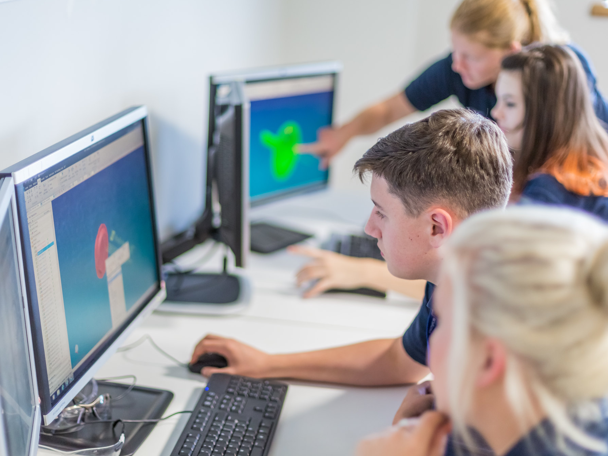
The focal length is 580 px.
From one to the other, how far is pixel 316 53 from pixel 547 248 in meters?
2.26

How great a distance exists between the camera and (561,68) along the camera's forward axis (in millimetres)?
1471

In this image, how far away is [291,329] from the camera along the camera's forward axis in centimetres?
129

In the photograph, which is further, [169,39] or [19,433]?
[169,39]

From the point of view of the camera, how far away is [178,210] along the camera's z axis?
1696mm

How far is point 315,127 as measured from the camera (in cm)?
179

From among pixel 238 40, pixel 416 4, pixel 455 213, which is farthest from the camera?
pixel 416 4

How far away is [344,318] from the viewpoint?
4.41 feet

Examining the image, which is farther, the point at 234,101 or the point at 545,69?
the point at 545,69

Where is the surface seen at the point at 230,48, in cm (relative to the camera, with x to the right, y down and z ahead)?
(-24, -60, 194)

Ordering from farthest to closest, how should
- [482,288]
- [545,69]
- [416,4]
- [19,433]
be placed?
[416,4] > [545,69] > [19,433] > [482,288]

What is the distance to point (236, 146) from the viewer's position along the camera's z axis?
1256 millimetres

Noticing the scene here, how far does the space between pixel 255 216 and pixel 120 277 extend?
91cm

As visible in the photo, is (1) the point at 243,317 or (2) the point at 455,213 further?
(1) the point at 243,317

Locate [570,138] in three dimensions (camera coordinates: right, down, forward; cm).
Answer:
(70, -24, 151)

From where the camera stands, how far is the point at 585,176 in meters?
1.48

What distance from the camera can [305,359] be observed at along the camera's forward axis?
43.4 inches

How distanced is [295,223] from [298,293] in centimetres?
47

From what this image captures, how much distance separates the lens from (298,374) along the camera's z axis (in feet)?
3.60

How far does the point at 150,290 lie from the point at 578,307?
853 mm

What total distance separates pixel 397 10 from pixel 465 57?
2.76ft

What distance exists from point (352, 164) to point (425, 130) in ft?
6.53

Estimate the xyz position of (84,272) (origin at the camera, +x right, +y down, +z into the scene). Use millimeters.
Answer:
(-333, 68, 887)
